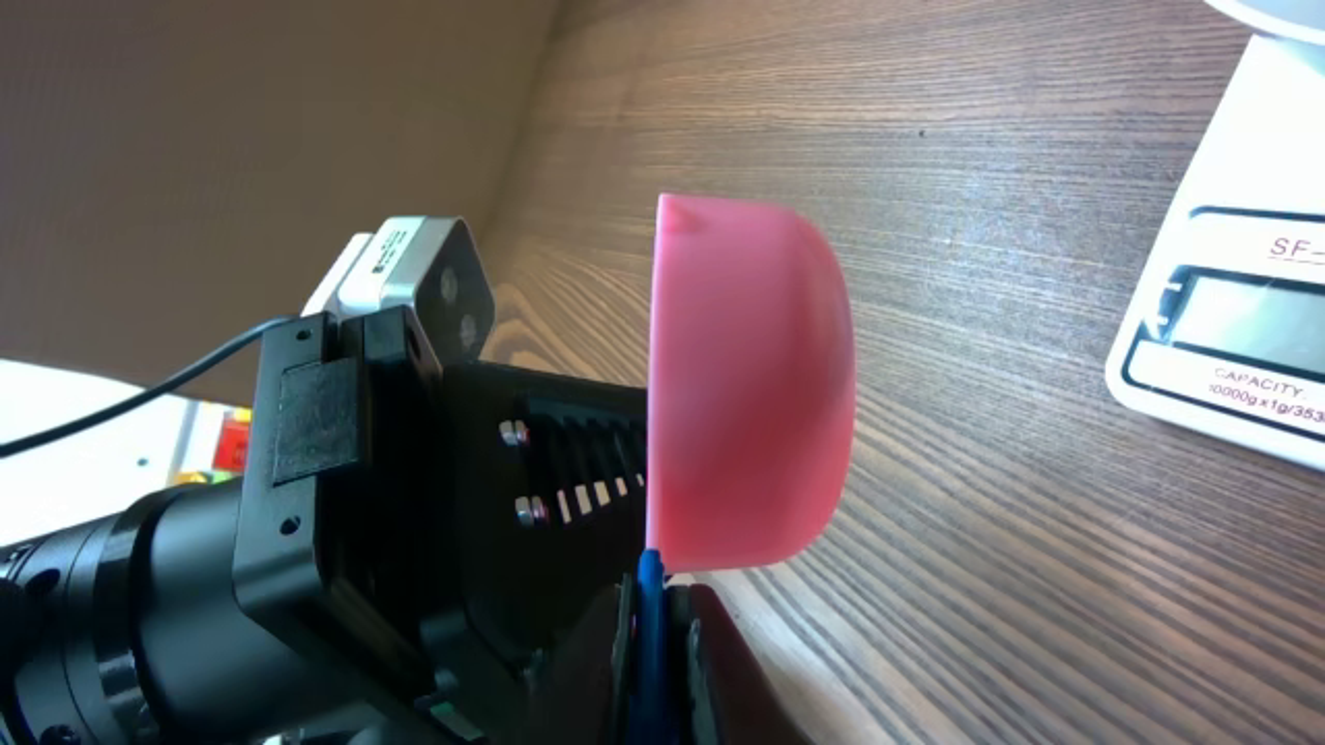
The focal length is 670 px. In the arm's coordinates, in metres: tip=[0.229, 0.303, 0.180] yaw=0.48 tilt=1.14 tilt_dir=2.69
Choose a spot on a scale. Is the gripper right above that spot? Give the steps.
Scale: pixel (1216, 359)
Going straight down, the gripper lands at: (1151, 634)
Offset right in the image: about 0.040 m
Offset up in the image: about 0.072 m
Image right, in the arm's axes = (cos(yaw), sin(yaw)) = (cos(0.48), sin(0.48)) = (0.887, 0.462)
Image up, in the arm's axes = (-sin(yaw), cos(yaw)) = (-0.462, 0.887)
Move = offset right * image right + offset up * image up = 0.040 * (0.887, 0.462) + 0.072 * (-0.462, 0.887) = (0.002, 0.082) m
Goal = tip + move = (0.229, 0.303) + (0.002, 0.082) = (0.231, 0.385) m
Length of the move = sqrt(0.002^2 + 0.082^2) = 0.082 m
Lined up (within 0.02 m)? 0.082 >= 0.02, so no
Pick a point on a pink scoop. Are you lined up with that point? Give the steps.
Pink scoop: pixel (752, 352)
Going straight down, the gripper lands at: (1151, 634)
Offset right in the image: about 0.011 m, after correcting for the viewing angle (in raw pixels, the point is left of the landing spot)
Offset up in the image: about 0.041 m
Image right, in the arm's axes = (cos(yaw), sin(yaw)) = (cos(0.48), sin(0.48)) = (0.887, 0.462)
Image up, in the arm's axes = (-sin(yaw), cos(yaw)) = (-0.462, 0.887)
Move = offset right * image right + offset up * image up = 0.011 * (0.887, 0.462) + 0.041 * (-0.462, 0.887) = (-0.009, 0.041) m
Goal = tip + move = (0.229, 0.303) + (-0.009, 0.041) = (0.220, 0.344) m
Length of the move = sqrt((-0.009)^2 + 0.041^2) = 0.042 m
Lined up (within 0.02 m)? 0.042 >= 0.02, so no
